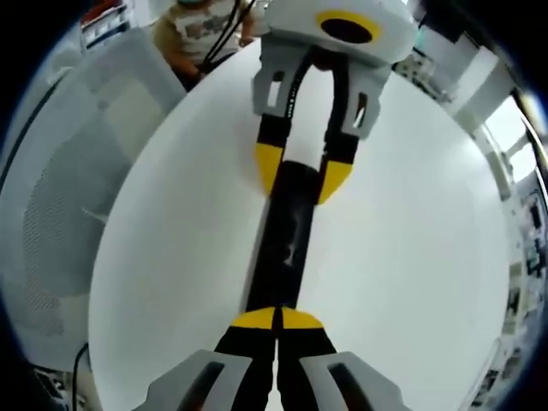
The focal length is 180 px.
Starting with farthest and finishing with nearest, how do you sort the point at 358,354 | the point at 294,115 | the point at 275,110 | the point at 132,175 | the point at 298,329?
the point at 294,115, the point at 132,175, the point at 358,354, the point at 275,110, the point at 298,329

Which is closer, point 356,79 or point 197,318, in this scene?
point 356,79

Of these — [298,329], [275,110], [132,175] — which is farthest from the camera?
[132,175]

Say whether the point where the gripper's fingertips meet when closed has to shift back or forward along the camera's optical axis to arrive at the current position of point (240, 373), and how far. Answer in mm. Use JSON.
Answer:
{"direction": "back", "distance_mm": 84}

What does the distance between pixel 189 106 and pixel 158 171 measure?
0.110 metres

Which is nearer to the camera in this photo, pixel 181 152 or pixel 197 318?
pixel 197 318

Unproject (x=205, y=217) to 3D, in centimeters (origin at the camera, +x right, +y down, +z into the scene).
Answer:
(-6.1, -0.2, 15.3)

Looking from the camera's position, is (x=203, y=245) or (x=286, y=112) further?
(x=203, y=245)

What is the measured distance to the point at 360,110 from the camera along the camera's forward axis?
100 mm

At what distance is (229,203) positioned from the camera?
0.159m

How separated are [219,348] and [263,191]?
0.443ft

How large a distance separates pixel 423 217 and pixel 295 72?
0.230 meters

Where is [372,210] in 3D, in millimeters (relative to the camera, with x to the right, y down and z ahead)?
(104, -10, 176)

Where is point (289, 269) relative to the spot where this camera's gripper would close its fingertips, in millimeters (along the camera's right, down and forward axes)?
(0, -18, 4)

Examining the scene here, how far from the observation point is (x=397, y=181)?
19.5 centimetres

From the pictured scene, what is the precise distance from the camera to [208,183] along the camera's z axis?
163 millimetres

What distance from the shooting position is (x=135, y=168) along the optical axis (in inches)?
6.25

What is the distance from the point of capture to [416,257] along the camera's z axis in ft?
0.548

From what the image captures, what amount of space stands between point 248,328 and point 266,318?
0.014 m

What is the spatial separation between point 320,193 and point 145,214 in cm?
16.7

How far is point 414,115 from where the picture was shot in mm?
274

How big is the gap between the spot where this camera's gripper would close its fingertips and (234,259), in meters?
0.054

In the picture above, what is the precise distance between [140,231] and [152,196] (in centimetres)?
3.8

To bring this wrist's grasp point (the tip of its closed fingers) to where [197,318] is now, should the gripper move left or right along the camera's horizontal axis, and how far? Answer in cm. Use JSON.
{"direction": "left", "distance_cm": 7.7}

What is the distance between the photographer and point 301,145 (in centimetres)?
18.9

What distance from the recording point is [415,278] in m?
0.159

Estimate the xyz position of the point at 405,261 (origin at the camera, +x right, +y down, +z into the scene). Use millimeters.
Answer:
(148, 48, 164)
